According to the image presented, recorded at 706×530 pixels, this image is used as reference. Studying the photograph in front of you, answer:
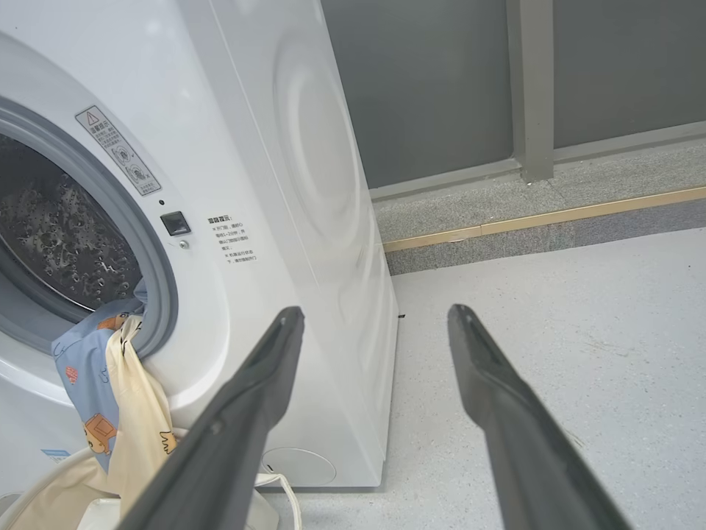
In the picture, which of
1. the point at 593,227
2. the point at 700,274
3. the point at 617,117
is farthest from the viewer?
the point at 617,117

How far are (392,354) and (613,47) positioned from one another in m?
1.07

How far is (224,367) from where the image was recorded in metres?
0.43

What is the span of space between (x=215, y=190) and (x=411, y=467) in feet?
1.69

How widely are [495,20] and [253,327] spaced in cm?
108.9

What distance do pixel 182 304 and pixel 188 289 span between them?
27 mm

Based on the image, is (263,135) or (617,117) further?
(617,117)

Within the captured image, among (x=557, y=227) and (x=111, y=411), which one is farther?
(x=557, y=227)

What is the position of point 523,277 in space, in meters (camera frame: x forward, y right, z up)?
(0.915, 0.443, -0.032)

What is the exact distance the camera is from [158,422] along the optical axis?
1.541 feet

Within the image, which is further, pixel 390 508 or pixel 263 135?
pixel 390 508

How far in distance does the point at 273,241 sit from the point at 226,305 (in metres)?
0.10

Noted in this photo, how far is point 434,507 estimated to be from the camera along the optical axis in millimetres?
515

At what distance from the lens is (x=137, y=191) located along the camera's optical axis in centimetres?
35.3

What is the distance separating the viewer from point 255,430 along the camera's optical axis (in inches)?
3.02

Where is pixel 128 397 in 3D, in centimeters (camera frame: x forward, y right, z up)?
(46.8, -28.3, -16.6)

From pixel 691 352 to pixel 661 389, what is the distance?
110 mm

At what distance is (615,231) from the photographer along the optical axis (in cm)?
92.1

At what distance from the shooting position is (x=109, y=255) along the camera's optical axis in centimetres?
56.7

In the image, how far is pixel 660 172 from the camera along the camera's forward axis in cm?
93.9

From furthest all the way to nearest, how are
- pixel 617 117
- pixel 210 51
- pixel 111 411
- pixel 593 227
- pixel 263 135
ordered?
pixel 617 117
pixel 593 227
pixel 111 411
pixel 263 135
pixel 210 51

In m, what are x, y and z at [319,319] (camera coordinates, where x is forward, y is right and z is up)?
(0.411, -0.038, -0.061)

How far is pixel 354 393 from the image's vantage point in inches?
19.07
